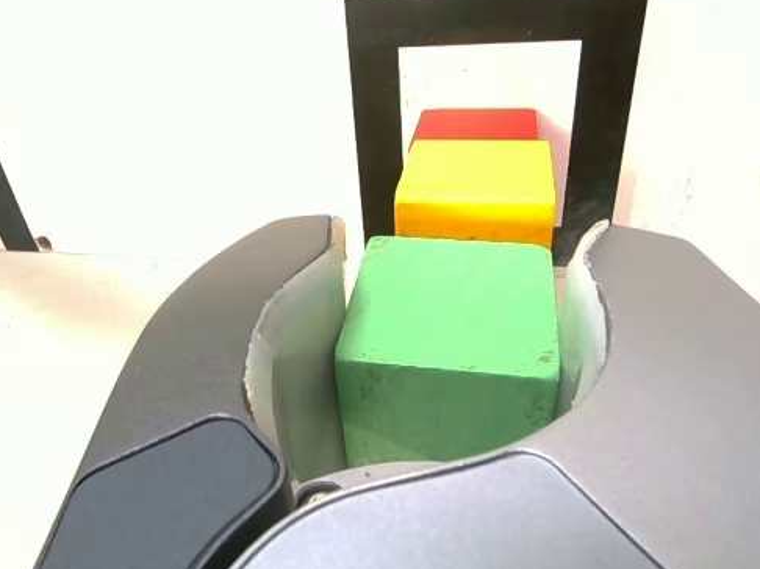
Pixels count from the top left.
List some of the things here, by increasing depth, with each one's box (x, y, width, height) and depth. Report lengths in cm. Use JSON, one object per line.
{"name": "yellow block", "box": [394, 139, 161, 108], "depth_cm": 15.8}
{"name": "red block", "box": [413, 109, 127, 33], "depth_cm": 21.1}

